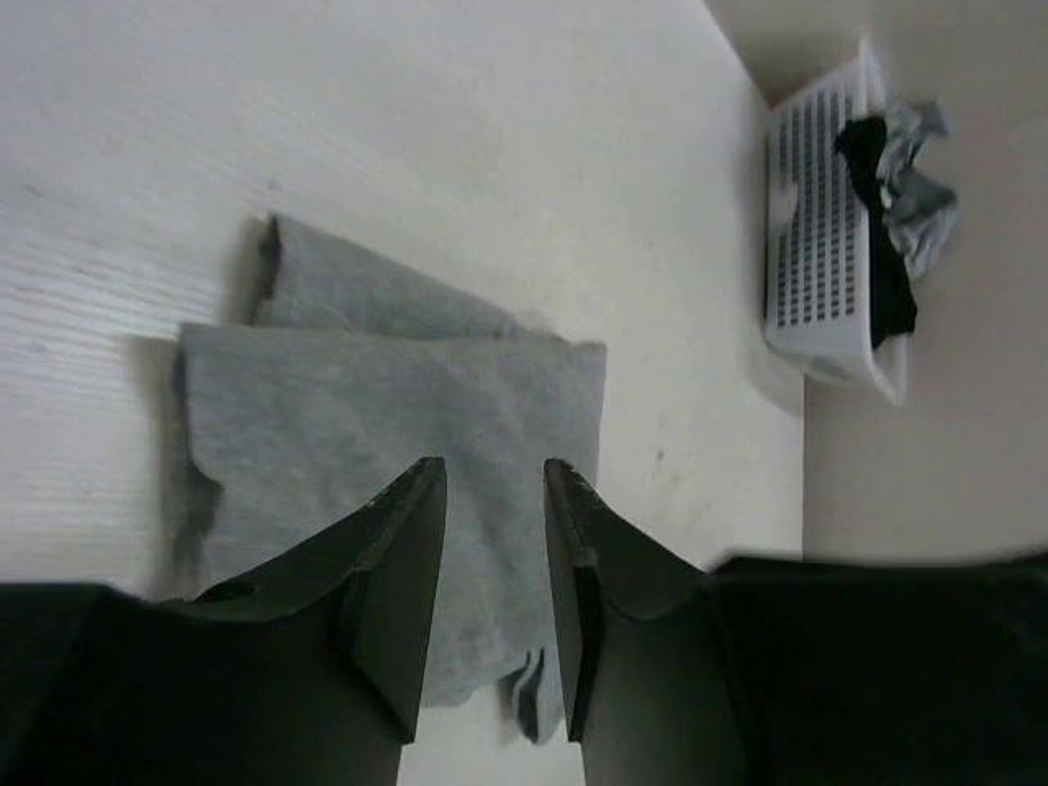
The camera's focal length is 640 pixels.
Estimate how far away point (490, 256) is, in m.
0.336
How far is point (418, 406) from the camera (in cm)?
27.2
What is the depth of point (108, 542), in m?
0.195
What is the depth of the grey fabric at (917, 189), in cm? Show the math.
Real size ≈ 19.3 cm
Edges: (908, 105), (927, 271)
Size in pixels = √((927 − 908)² + (271 − 105)²) = 167 px
Distance = focal length × real size / size in pixels = 640 × 19.3 / 167 = 74.0 cm
